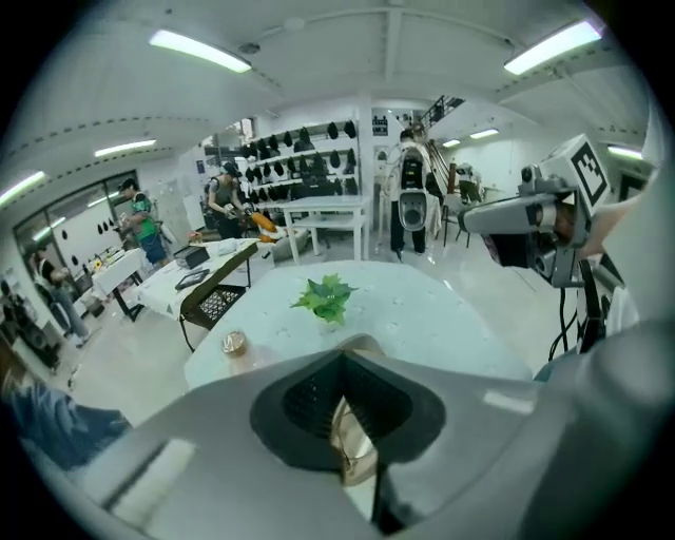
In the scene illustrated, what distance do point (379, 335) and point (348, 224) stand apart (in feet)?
4.009

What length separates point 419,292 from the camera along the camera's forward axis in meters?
0.360

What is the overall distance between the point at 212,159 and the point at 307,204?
18.446 ft

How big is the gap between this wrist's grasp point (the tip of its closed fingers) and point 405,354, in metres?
0.179

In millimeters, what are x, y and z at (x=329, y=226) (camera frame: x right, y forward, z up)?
(-87, 1393, 408)

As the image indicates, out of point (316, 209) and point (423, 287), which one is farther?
point (316, 209)

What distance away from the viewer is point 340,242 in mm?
2433

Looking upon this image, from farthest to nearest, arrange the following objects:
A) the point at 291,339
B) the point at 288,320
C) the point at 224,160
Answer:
the point at 224,160 > the point at 288,320 > the point at 291,339

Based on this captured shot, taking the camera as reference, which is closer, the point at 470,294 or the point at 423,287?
the point at 423,287

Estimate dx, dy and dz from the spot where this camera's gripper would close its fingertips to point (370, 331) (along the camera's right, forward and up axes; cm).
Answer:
(5.0, 16.9, -5.7)

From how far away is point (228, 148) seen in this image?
4.223 metres

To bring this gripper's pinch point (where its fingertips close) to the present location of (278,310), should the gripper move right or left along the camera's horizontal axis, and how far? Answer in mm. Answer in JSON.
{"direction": "left", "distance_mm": 141}

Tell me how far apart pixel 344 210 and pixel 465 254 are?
1.956 metres

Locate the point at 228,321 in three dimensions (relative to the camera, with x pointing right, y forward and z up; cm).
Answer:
(-24.7, 30.6, -11.1)

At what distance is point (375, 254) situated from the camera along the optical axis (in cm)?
210.5

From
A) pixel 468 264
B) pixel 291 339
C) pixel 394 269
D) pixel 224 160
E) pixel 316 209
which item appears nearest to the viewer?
pixel 291 339

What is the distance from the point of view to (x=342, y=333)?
27.9cm

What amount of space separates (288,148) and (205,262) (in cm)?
226.7

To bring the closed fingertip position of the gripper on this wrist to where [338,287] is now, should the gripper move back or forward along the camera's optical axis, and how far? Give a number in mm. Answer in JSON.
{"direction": "forward", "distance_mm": 153}

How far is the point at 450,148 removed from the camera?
3879 millimetres

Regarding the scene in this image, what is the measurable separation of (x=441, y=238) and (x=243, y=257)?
279.5 centimetres

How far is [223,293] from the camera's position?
3.311 feet

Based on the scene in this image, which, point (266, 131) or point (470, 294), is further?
point (266, 131)

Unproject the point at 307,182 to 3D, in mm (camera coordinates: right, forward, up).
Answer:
(-380, 1743, 1062)

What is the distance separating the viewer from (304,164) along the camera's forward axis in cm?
208.8

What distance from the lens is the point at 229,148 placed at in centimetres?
426.3

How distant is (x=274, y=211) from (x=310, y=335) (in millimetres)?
2848
